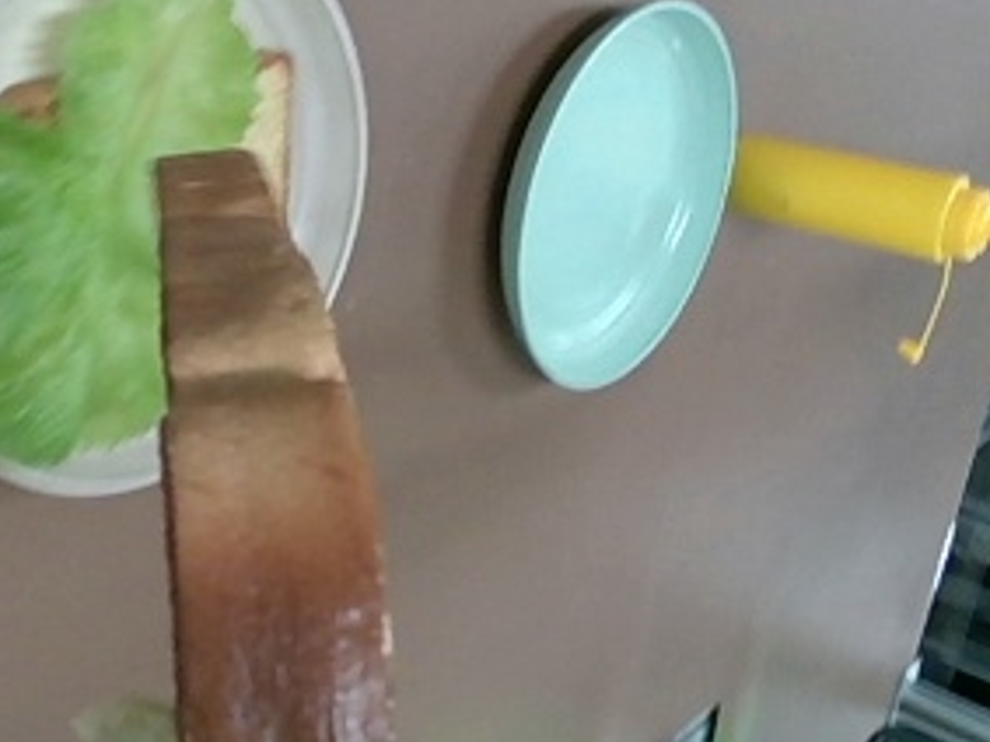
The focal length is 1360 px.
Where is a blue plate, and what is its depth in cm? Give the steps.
Position in the image: (620, 180)
Edge pixels: (555, 379), (681, 1)
Span in pixels = sqrt((681 - 555)^2 + (379 - 1)^2) = 398 px
Real span: about 20.4 cm
Distance from the camera = focal length * real span / span in pixels = 1360 * 20.4 / 398 = 69.7 cm
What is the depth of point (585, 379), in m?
0.733
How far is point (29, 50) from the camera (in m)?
0.426
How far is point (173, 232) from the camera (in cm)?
17.9
